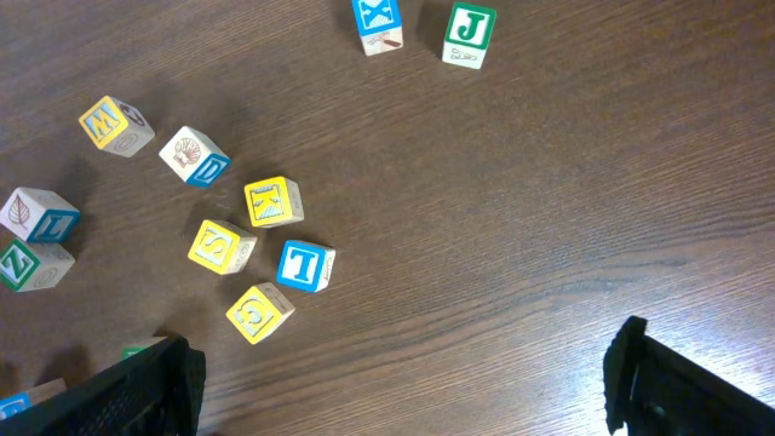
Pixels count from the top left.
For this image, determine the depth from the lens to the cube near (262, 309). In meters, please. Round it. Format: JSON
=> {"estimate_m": 0.27}
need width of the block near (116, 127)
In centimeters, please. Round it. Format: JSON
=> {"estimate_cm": 4}
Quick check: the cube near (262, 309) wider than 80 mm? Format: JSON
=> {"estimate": false}
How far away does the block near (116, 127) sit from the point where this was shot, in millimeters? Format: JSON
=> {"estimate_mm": 291}
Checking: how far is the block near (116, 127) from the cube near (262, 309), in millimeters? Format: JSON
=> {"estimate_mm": 175}
